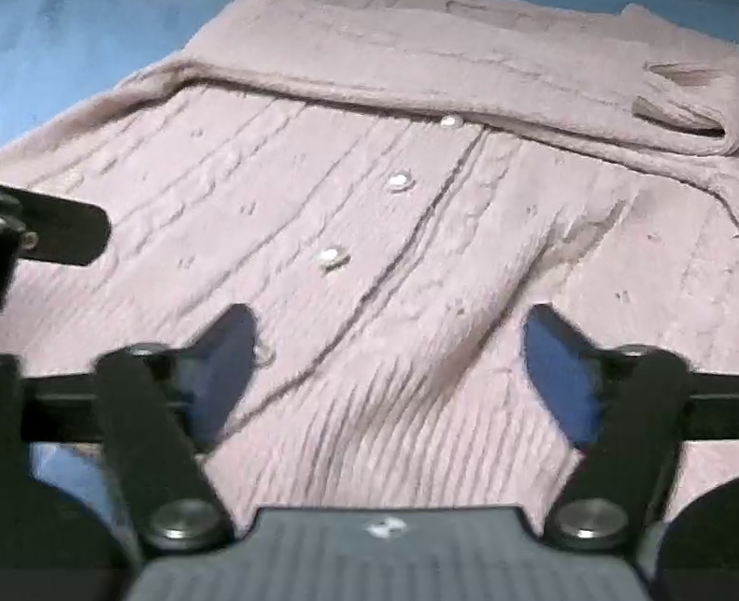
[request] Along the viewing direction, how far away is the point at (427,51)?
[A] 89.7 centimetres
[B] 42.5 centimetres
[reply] B
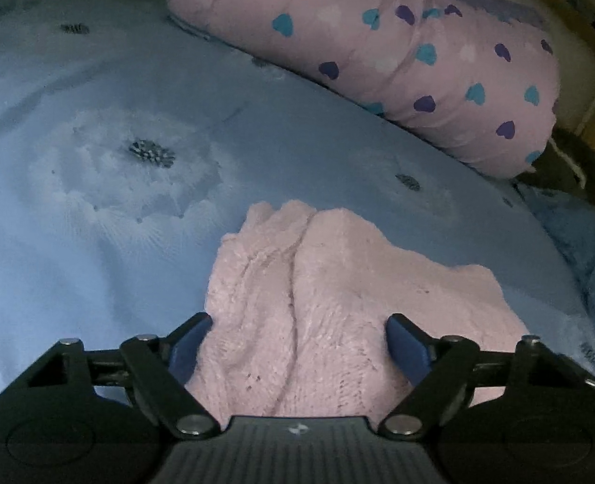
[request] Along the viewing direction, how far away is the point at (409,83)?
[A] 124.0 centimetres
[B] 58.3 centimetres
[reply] B
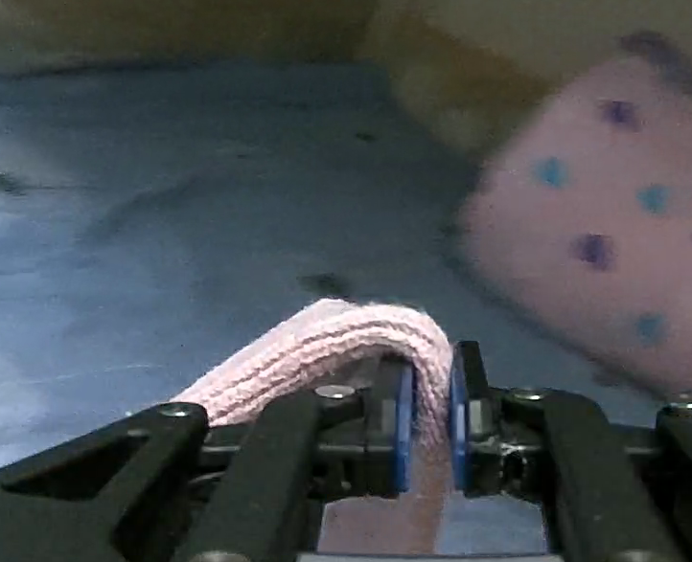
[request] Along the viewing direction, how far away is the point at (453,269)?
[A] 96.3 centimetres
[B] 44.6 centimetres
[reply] A
